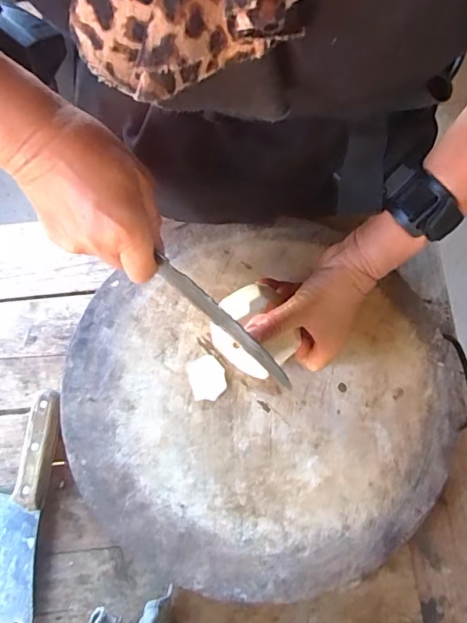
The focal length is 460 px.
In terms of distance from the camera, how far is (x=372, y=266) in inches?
13.62

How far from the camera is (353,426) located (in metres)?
0.413

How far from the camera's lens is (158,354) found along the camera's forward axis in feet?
1.367

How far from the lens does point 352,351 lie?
1.417 feet

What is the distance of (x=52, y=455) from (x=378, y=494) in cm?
29.5

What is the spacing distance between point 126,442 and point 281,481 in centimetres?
13.9

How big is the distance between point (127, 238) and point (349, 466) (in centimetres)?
27.6

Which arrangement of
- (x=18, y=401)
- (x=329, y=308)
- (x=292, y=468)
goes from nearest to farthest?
(x=329, y=308)
(x=292, y=468)
(x=18, y=401)

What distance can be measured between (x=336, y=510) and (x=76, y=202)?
31.8 centimetres

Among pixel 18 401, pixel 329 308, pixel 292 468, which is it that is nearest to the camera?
pixel 329 308

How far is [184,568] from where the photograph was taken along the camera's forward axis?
36.9 cm

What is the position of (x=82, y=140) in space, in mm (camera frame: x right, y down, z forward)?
(-83, -94, 257)

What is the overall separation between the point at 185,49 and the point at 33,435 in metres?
0.359

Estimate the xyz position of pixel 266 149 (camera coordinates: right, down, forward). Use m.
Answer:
(0.023, -0.110, 0.320)

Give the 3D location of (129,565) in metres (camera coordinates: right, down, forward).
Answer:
(-0.094, 0.230, 0.406)

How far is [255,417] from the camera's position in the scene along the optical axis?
411 mm

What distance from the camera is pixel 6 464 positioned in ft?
1.395

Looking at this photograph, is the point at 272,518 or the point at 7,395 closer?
the point at 272,518

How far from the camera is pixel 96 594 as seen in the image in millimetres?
398

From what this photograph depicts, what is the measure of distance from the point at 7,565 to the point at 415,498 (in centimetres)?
36.1

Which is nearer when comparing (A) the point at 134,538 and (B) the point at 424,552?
(A) the point at 134,538

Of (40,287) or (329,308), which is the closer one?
(329,308)

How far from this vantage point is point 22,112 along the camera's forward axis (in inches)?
9.63
